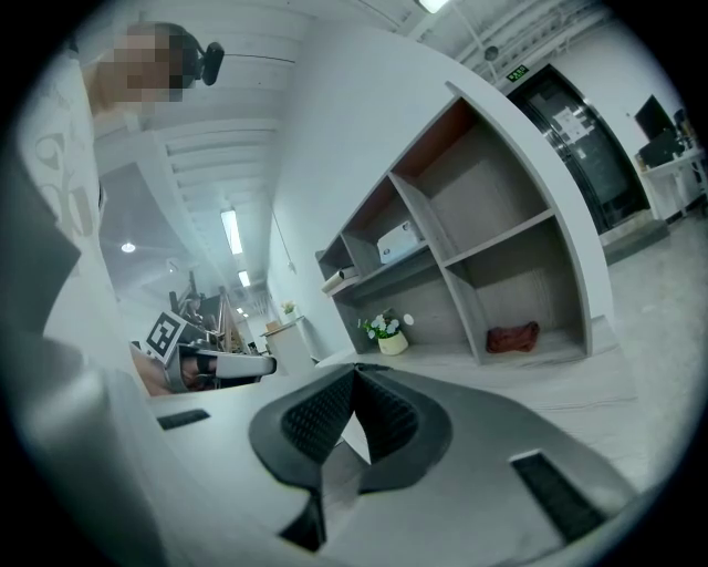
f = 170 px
Query: Point column 301, row 162 and point column 500, row 266: which of them is farther from the lens?
Result: Point column 301, row 162
Query: Farther one, point column 283, row 244 or point column 278, row 141?
Result: Point column 283, row 244
Query: Of point column 360, row 235 and point column 232, row 248, which is a longer way from the camera?
Result: Point column 232, row 248
Query: I'm wondering how far point column 207, row 264 is from point column 500, row 266.
Result: 13.4 feet
Query: Between point column 283, row 244 and point column 360, row 235, what's the distance?
Result: 5.0 feet
Query: How far does the camera sit from point column 207, row 264?
Result: 8.9 feet
